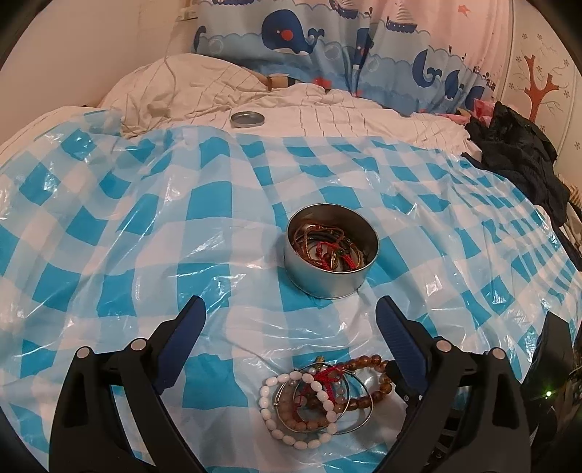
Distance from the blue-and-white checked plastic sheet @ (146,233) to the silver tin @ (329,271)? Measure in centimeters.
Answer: 21.5
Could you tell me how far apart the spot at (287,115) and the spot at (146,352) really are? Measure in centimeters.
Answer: 72.1
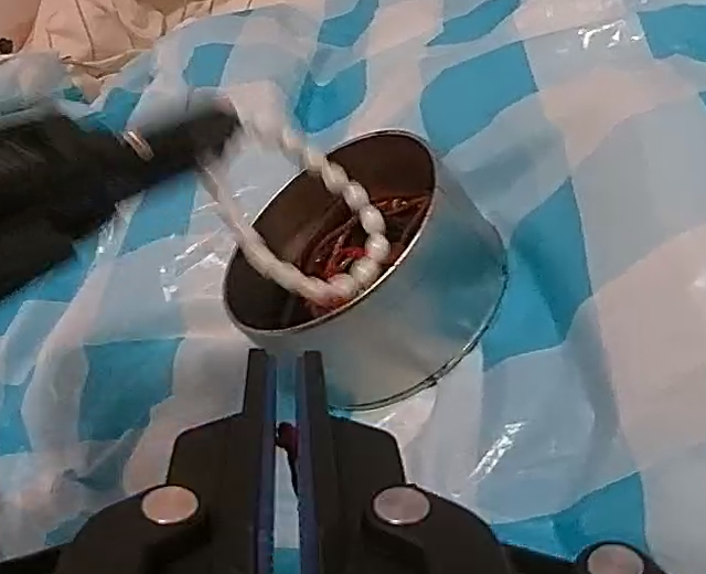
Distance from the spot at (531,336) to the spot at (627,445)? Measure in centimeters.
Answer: 6.4
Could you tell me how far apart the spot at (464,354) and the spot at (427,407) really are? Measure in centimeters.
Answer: 2.3
